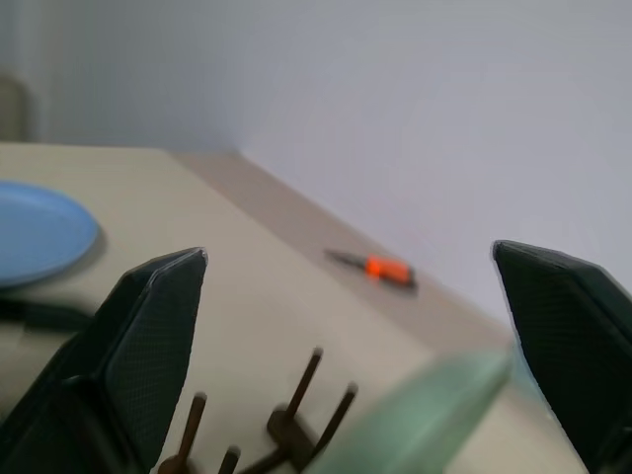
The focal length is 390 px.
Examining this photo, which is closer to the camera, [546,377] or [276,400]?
[546,377]

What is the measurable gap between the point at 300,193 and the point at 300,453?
22.50 inches

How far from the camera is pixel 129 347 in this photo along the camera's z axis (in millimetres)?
62

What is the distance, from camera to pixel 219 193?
704 mm

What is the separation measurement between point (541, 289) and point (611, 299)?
0.045 ft

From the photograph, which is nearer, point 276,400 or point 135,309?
point 135,309

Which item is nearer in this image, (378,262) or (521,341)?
(521,341)

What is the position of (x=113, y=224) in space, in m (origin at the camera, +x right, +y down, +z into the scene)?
(-0.254, -0.016, 0.495)

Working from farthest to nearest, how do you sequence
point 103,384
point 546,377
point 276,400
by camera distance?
point 276,400 → point 546,377 → point 103,384

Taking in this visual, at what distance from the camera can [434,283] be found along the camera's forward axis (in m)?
0.651

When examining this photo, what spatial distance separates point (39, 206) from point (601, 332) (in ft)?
1.764

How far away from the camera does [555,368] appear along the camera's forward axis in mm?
75

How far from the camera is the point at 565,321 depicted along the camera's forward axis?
0.234 feet

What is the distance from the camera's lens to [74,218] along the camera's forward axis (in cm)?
45.4

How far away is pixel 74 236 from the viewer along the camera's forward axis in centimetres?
43.1

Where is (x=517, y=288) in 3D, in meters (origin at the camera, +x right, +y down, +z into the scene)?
(0.047, 0.012, 0.089)

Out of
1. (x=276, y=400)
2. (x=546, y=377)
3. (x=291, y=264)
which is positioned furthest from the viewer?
(x=291, y=264)

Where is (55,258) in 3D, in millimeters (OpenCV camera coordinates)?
(-263, 21, 396)

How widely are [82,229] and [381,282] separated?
1.340 ft

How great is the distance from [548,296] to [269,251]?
507 mm

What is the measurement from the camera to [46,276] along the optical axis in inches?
14.70

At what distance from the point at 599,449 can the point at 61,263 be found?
0.436 metres

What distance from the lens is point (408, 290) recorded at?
0.604 meters
